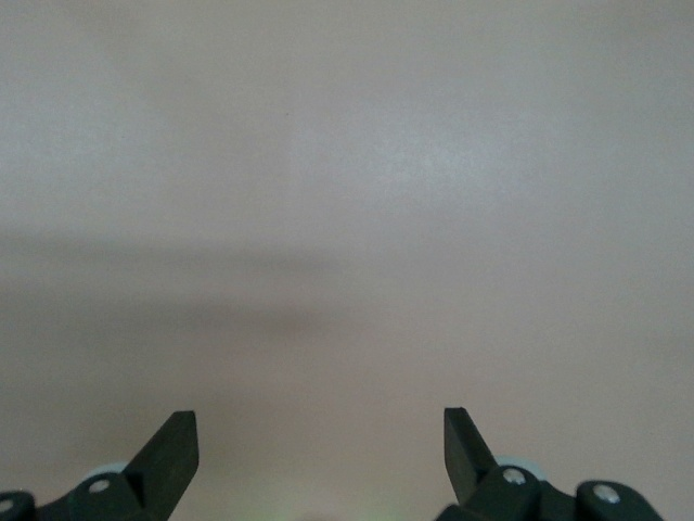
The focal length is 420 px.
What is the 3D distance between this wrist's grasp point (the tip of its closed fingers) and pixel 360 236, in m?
0.468

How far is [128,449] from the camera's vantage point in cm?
67.9

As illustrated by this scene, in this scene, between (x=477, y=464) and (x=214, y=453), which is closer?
(x=477, y=464)

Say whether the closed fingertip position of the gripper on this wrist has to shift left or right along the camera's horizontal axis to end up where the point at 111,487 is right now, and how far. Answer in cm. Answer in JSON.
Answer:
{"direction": "left", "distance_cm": 5.1}

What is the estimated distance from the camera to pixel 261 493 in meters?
0.686

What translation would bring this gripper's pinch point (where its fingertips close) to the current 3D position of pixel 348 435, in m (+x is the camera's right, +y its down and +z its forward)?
(0.009, 0.217, 0.503)

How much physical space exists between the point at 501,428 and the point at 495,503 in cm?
63.2

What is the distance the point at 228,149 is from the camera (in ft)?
1.987

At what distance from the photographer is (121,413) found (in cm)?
67.1

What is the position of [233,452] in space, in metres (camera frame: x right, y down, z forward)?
(-0.188, 0.307, 0.675)

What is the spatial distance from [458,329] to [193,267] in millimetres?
412

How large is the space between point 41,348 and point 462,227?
26.83 inches

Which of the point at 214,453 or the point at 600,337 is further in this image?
the point at 214,453

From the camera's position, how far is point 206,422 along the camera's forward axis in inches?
26.27

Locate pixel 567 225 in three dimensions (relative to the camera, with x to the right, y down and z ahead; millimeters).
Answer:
(318, -54, 610)

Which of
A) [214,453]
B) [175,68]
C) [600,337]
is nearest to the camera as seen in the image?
[175,68]

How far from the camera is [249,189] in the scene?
24.18 inches

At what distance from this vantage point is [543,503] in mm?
101

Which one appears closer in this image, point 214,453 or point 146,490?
point 146,490

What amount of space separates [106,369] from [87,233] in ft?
0.707

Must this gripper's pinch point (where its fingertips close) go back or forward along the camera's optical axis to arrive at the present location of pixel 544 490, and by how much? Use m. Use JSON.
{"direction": "back", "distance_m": 0.058}

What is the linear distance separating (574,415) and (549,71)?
51.7 cm

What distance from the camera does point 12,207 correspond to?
62.7 centimetres

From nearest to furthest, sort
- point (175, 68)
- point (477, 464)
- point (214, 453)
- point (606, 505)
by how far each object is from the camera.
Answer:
point (606, 505) < point (477, 464) < point (175, 68) < point (214, 453)

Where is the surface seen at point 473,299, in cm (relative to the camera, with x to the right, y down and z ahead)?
(18.5, 5.5, 63.0)

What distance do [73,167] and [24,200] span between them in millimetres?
93

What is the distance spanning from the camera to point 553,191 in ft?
1.978
